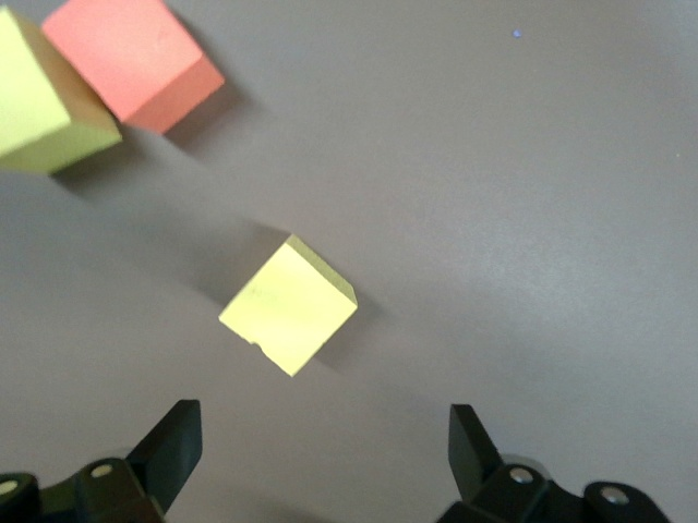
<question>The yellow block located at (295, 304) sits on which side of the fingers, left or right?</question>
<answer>I'd say left.</answer>
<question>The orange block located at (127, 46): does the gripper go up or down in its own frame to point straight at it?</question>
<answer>Shift up.</answer>
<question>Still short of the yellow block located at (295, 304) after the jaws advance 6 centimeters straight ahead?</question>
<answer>yep</answer>
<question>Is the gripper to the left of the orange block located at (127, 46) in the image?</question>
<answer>nope</answer>
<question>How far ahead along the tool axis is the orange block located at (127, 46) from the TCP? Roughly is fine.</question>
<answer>0.08 meters.</answer>
